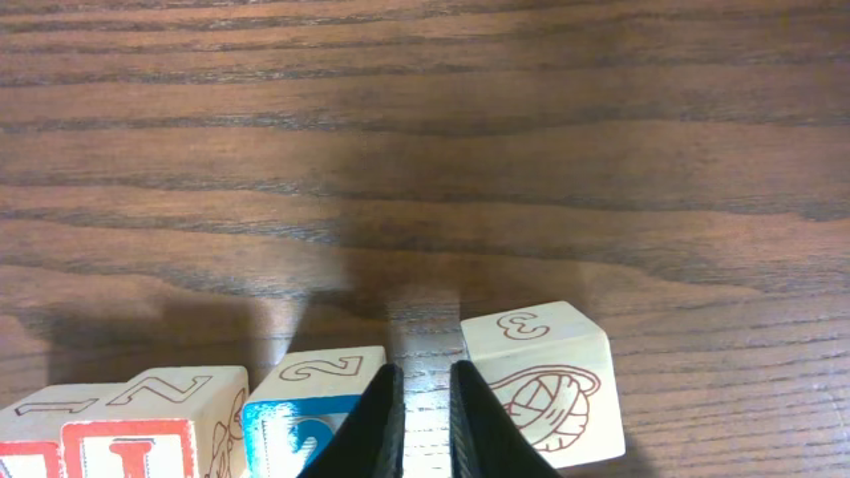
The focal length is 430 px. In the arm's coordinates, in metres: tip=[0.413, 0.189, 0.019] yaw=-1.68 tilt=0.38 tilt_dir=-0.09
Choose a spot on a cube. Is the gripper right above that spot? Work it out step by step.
Cube: pixel (538, 347)
Where the gripper would land: (421, 354)
Offset right in the image ≈ 0.026 m
Offset up in the image ≈ 0.011 m
Image right, in the arm's axes = (cos(yaw), sin(yaw)) = (cos(-1.68), sin(-1.68)) = (-0.109, -0.994)
Image up, in the arm's axes = (-sin(yaw), cos(yaw)) = (0.994, -0.109)
Move = offset right × image right + offset up × image up = 0.026 × (-0.109, -0.994) + 0.011 × (0.994, -0.109) = (0.008, -0.027) m
New position = tip + move = (0.413, 0.189) + (0.008, -0.027) = (0.421, 0.162) m
Distance to move = √(0.008² + (-0.027)²) = 0.028 m
Lined up (within 0.02 m)? 0.028 ≥ 0.02, so no
